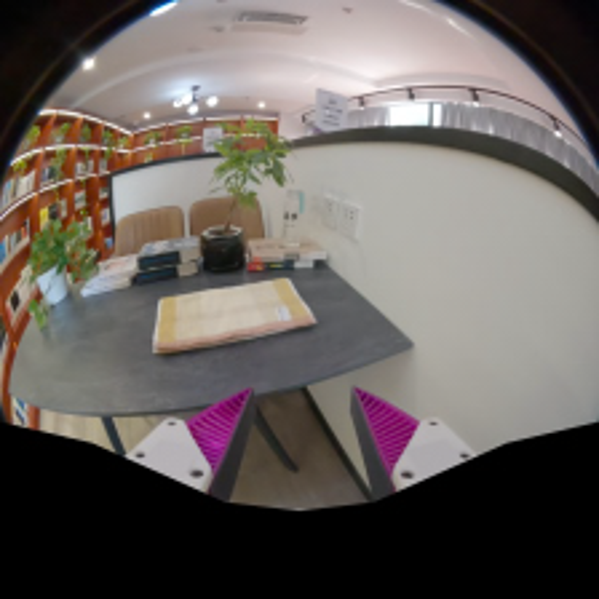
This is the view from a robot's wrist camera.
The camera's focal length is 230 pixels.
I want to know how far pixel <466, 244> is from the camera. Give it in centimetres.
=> 31 centimetres
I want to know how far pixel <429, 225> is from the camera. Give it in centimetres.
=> 38 centimetres
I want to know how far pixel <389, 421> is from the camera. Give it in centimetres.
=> 10 centimetres
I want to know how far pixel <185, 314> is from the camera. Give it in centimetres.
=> 48 centimetres
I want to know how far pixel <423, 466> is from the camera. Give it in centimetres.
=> 6 centimetres
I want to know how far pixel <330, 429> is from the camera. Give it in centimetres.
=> 97 centimetres
